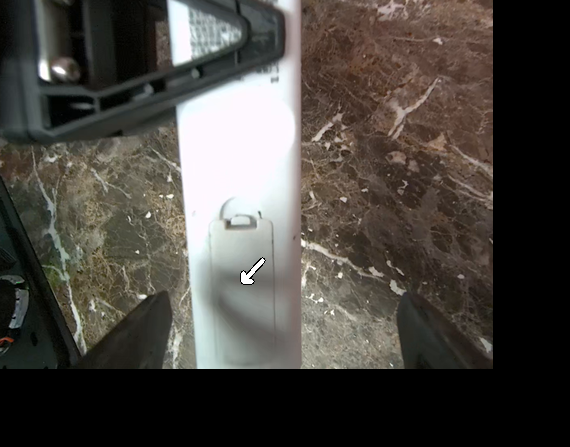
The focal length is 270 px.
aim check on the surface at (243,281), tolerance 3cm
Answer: yes
